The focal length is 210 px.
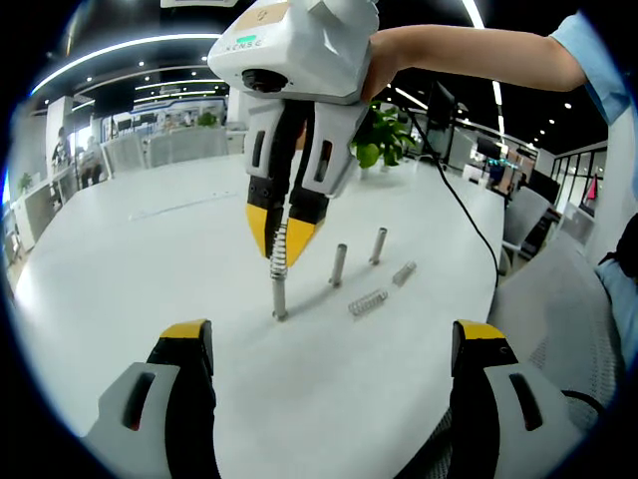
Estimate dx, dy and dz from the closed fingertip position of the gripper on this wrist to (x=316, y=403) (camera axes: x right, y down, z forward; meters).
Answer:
(-0.013, 0.081, 0.015)

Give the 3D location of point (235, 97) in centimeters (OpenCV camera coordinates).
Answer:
(-217.0, -317.1, 387.6)

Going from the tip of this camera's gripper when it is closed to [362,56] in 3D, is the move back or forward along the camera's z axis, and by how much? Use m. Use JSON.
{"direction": "back", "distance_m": 0.035}

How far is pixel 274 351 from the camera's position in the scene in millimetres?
171

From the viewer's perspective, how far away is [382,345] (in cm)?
19.0

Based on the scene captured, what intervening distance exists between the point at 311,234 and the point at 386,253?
23.2cm

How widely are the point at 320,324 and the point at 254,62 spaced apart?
0.222 metres

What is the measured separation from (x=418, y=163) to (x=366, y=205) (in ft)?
4.671

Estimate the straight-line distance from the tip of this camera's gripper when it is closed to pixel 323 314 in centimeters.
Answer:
11.0

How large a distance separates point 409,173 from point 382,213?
2.410ft

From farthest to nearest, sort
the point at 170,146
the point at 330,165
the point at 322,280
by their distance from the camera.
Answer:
the point at 170,146, the point at 322,280, the point at 330,165

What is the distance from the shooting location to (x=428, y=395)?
136 mm

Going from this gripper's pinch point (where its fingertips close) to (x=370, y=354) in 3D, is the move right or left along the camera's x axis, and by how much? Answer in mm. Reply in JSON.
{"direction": "right", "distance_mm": 38}

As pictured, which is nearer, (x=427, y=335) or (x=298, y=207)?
(x=298, y=207)

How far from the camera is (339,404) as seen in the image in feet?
0.432

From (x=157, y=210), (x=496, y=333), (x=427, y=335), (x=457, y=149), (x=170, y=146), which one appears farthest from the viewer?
(x=457, y=149)

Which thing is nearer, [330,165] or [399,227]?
[330,165]

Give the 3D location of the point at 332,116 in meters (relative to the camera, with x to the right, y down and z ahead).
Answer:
(0.002, -0.069, 0.112)

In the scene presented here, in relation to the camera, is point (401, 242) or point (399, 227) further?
point (399, 227)

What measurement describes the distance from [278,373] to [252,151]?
0.183 m

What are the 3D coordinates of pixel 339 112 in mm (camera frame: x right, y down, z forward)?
(7, -70, 110)

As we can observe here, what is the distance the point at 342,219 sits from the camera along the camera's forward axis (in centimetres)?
44.4

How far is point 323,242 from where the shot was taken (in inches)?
13.81

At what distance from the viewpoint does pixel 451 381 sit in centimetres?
14.6

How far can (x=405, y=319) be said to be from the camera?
0.731 feet

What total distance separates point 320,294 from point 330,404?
0.134 m

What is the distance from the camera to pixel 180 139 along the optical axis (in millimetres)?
800
